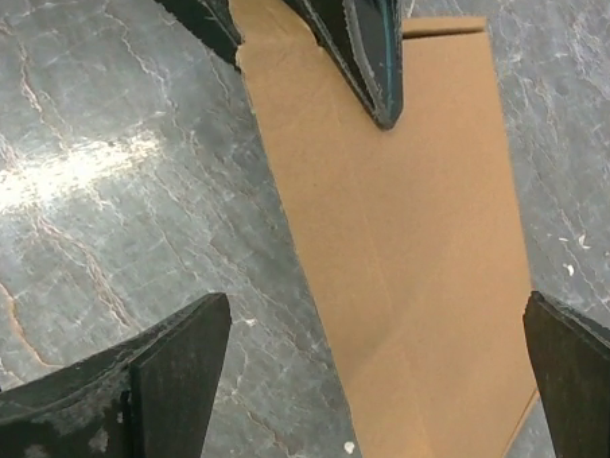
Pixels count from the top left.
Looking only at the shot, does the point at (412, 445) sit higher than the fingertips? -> No.
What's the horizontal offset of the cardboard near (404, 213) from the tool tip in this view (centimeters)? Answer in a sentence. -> The off-center distance of the cardboard near (404, 213) from the gripper centerline is 1.1 cm right.
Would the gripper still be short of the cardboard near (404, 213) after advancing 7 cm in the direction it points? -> No
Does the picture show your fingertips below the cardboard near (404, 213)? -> Yes.
